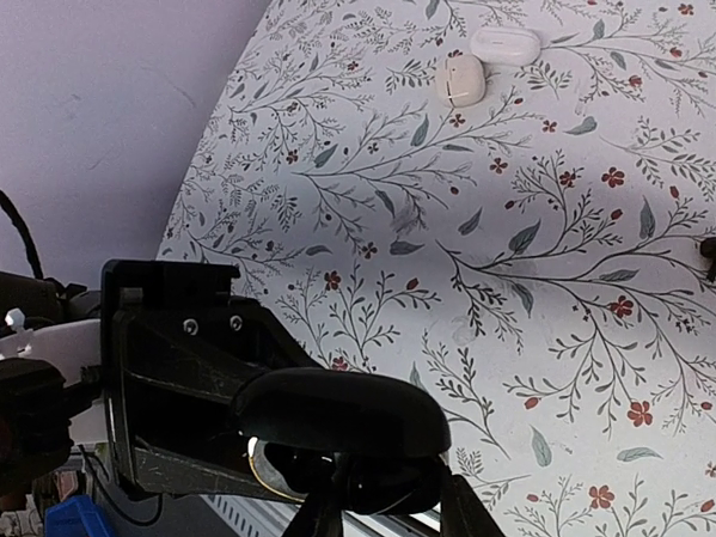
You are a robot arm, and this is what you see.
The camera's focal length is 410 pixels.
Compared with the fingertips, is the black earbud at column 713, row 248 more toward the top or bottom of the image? top
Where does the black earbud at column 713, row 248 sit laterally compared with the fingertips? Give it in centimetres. right by 22.0 cm
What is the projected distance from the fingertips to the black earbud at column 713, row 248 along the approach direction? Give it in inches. 5.4 in
